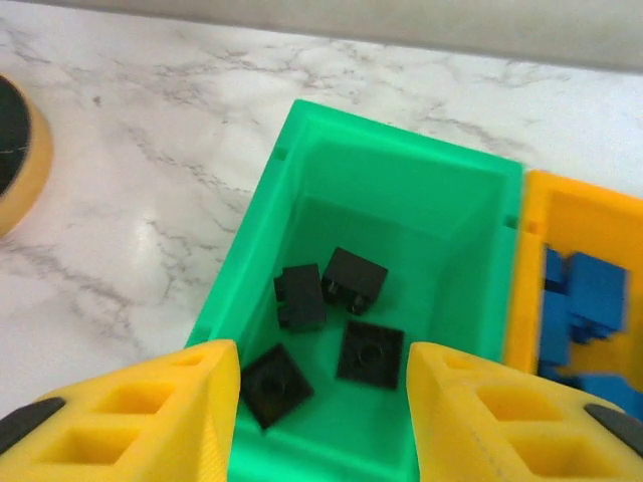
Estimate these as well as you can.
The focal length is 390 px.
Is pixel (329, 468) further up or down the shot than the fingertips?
In the shot, pixel (329, 468) appears further down.
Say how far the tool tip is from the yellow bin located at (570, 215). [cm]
The fingertips are 16.9 centimeters from the yellow bin located at (570, 215).
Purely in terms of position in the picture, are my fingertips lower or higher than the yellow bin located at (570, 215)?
The fingertips are lower in the picture.
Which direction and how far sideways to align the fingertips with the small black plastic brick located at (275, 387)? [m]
0.025 meters left to line up with the small black plastic brick located at (275, 387).
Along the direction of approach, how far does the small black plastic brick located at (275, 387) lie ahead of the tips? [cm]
Around 6.6 centimeters forward.
